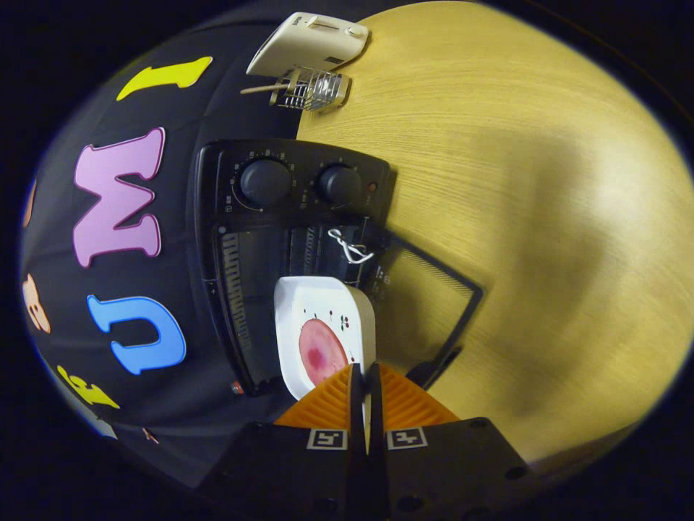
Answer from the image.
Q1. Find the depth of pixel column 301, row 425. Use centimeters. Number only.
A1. 7.2

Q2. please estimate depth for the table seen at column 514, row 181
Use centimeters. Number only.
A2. 14.9

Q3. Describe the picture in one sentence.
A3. A fisheye view shows a gripper with orange fingers at a white dish holding something pink, by a black toaster oven with its door open on a wooden-looking table, with colorful letters on dark fabric to the left.

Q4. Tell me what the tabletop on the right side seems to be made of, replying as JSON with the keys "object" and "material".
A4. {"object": "tabletop", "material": "wood or wood-grain laminate"}

